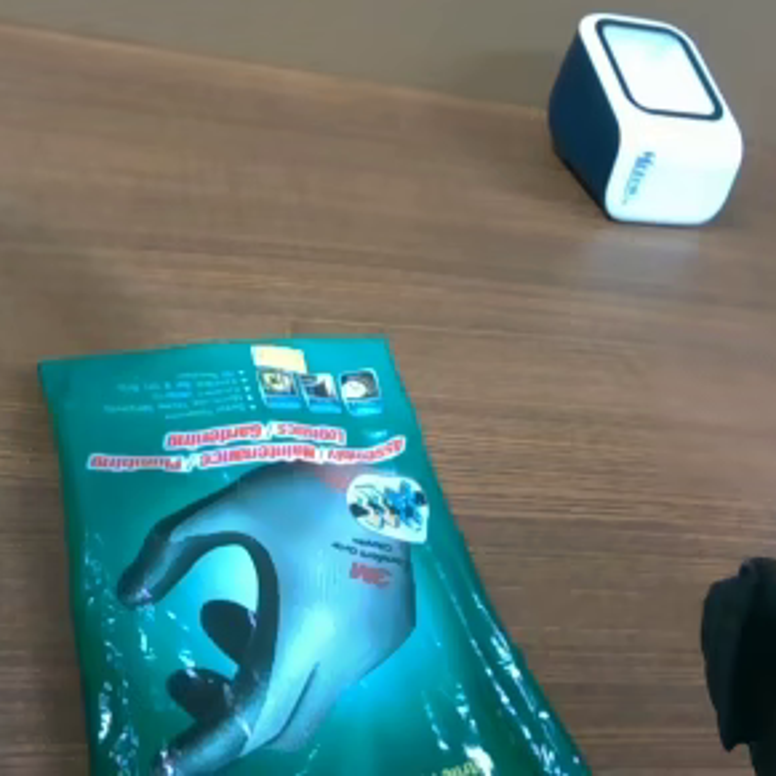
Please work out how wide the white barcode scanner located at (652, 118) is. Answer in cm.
11.5 cm
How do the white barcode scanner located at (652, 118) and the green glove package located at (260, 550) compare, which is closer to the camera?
The green glove package
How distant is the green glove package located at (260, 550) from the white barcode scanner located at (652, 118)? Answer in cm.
37.1 cm
